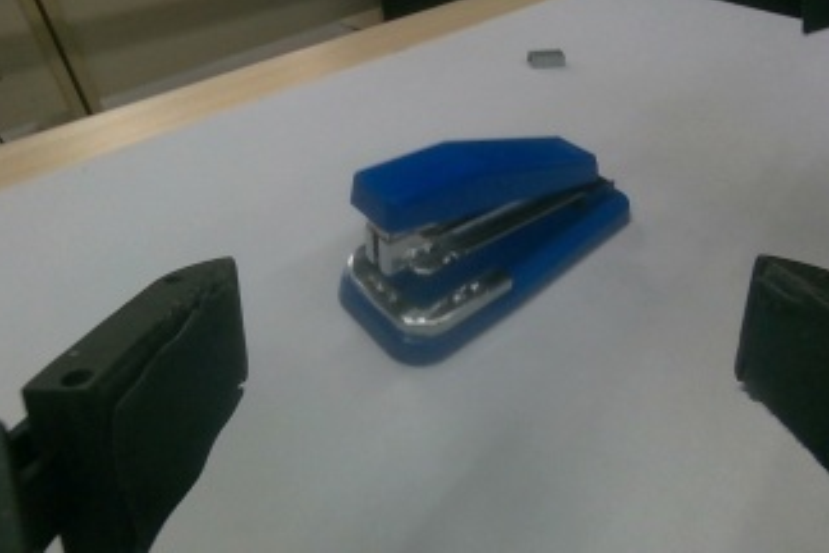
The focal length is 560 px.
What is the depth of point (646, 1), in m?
0.49
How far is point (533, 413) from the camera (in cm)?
18.4
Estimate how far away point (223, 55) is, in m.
1.47
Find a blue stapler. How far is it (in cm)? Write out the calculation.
Location: (487, 211)
Endpoints: (346, 308), (565, 140)
Apparent size = √((565 - 346)² + (308 - 140)²) = 276 px
Physical size ≈ 11.5 cm
Depth = focal length × physical size / apparent size = 560 × 11.5 / 276 = 23.3 cm
